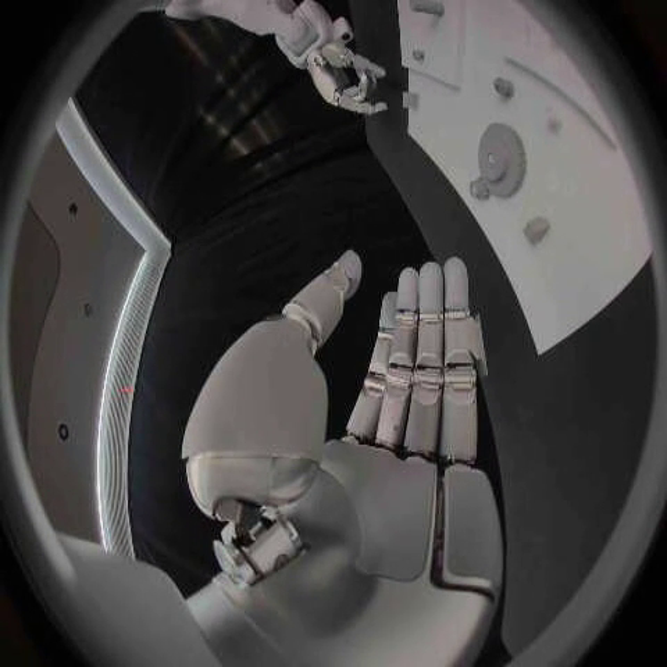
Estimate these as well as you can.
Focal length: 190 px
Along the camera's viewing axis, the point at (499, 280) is 19cm out.
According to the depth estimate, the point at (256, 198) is 126cm from the camera.
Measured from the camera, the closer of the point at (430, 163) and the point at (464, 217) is the point at (464, 217).
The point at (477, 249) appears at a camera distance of 22cm.
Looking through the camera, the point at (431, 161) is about 26cm away.
